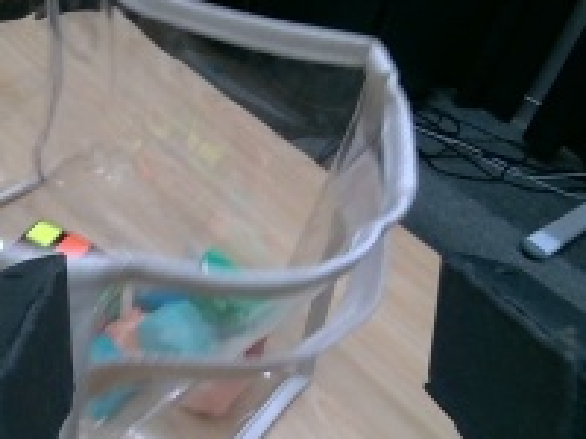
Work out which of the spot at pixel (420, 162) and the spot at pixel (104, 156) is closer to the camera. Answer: the spot at pixel (104, 156)
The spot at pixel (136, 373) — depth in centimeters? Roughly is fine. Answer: 16 centimeters
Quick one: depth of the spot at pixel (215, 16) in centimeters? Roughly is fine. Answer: 24 centimeters
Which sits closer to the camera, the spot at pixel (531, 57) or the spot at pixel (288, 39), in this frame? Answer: the spot at pixel (288, 39)
